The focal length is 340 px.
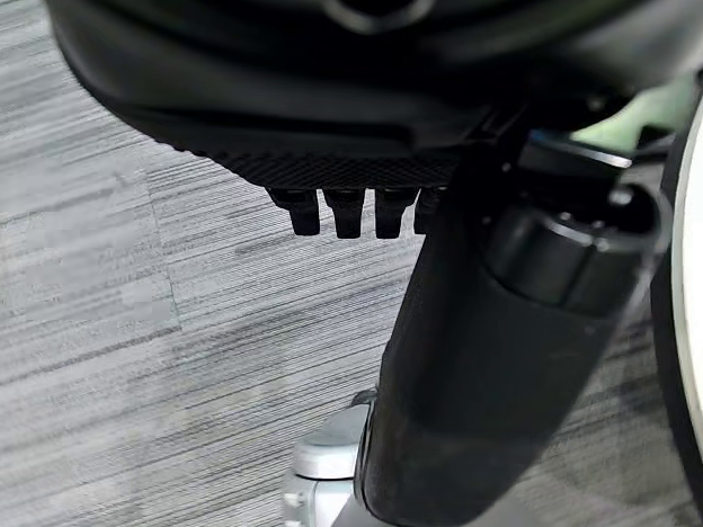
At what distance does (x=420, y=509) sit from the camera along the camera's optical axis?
7.8 cm

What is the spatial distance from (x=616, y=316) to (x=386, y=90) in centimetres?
4.2

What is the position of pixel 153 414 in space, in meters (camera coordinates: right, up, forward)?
(-0.326, -0.251, 0.570)

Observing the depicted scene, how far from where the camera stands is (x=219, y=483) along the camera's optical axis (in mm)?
540

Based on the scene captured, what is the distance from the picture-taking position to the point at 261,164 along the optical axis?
74mm

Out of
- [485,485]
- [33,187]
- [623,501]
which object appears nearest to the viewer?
[485,485]

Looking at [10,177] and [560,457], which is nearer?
[560,457]

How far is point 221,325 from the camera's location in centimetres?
59.8

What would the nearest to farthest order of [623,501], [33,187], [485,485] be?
1. [485,485]
2. [623,501]
3. [33,187]

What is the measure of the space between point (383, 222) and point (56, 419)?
708 millimetres

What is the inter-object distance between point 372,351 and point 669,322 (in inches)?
16.08

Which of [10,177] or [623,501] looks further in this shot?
[10,177]

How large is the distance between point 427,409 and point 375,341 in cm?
52.9

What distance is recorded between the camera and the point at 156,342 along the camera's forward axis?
0.596 metres

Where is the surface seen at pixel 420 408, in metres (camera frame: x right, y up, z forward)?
(0.012, -0.026, 0.059)

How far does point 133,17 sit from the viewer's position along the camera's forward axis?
4.1cm

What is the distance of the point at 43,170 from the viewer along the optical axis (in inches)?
26.55

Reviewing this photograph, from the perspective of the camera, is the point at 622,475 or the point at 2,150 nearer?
the point at 622,475

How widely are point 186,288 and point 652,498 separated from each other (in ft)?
2.709

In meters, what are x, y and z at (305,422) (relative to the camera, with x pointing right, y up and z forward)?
(-0.074, -0.261, 0.551)

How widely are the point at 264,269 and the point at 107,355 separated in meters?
0.297

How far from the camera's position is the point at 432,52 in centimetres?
4.1

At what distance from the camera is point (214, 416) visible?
0.565 meters
